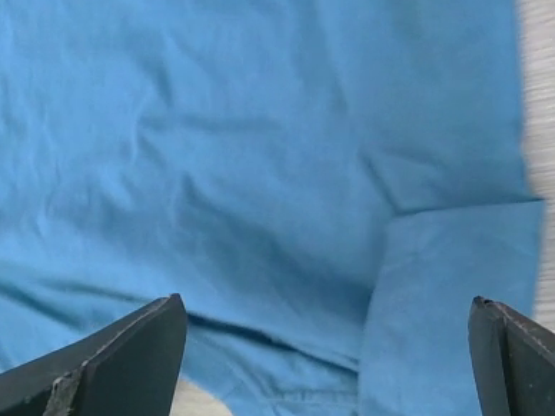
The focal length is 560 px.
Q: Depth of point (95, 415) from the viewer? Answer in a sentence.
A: The camera is separated from point (95, 415) by 9.8 centimeters.
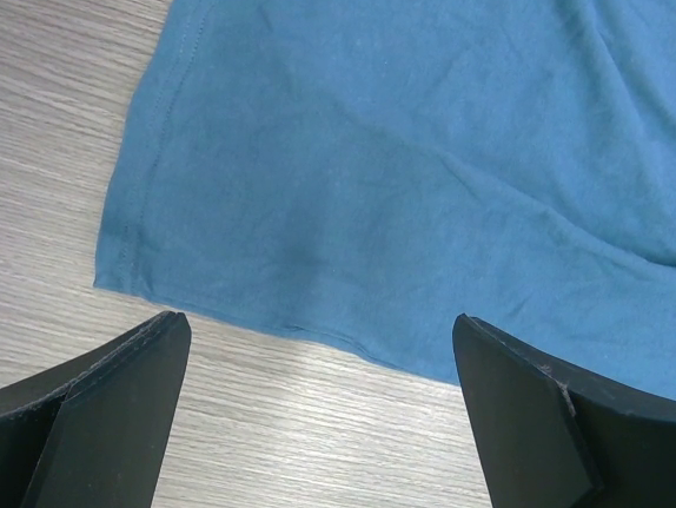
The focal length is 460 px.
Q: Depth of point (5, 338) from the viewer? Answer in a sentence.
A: The camera is separated from point (5, 338) by 22.8 centimeters.
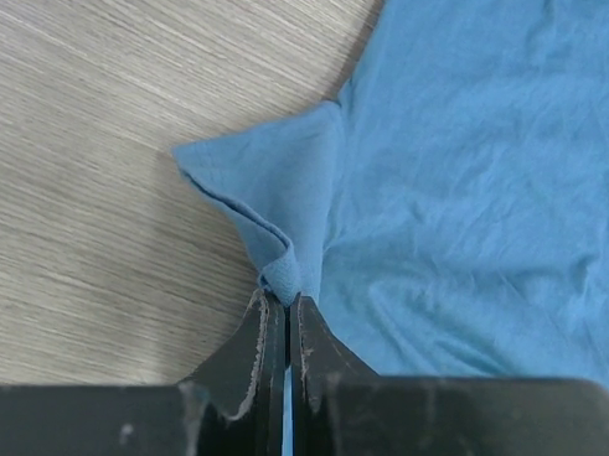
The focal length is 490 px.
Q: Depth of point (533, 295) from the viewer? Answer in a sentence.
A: The camera is separated from point (533, 295) by 36.2 centimeters.
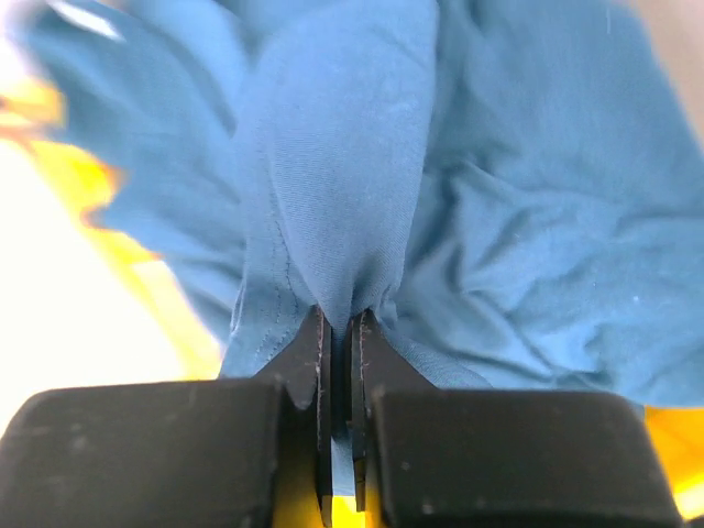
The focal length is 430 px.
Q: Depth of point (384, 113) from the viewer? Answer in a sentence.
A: The camera is separated from point (384, 113) by 17.1 centimeters.
